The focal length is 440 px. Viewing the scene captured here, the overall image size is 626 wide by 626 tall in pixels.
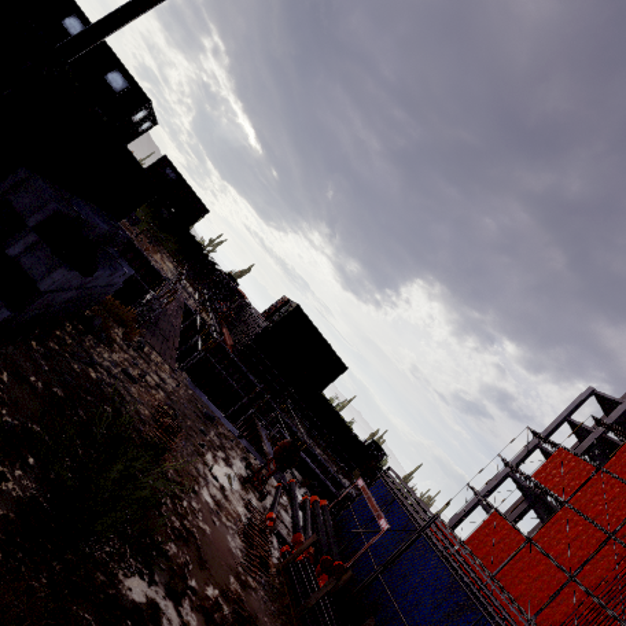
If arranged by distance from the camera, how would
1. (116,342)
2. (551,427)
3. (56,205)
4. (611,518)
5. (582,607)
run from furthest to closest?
(551,427) > (611,518) > (582,607) > (116,342) > (56,205)

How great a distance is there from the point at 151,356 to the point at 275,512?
4528 millimetres

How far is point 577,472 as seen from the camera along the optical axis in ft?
115

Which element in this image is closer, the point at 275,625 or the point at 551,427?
the point at 275,625

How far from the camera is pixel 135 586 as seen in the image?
4536 millimetres

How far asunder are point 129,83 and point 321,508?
856 inches

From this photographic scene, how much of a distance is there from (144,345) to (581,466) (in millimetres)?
37723

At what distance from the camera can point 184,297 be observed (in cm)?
2512

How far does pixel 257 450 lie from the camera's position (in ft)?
43.7

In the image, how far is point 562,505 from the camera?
111 ft

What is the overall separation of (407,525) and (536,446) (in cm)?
3917

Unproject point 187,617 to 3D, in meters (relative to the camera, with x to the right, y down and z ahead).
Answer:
(-1.38, 3.35, 5.04)

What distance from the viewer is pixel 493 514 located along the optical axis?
1459 inches

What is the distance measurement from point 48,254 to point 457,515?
4453 centimetres

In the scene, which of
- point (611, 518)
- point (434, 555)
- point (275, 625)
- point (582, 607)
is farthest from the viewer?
point (611, 518)

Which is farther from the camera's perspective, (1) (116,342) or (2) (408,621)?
(1) (116,342)

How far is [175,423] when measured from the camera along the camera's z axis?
27.8ft

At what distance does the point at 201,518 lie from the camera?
6.78 meters

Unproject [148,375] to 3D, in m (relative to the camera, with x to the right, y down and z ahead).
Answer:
(-3.40, 1.28, 9.35)

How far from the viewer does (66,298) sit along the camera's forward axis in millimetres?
6429

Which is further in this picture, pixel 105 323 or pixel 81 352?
pixel 105 323

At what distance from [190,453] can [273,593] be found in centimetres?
270

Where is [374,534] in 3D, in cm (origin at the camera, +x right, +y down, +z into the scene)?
(140, 503, 1014)
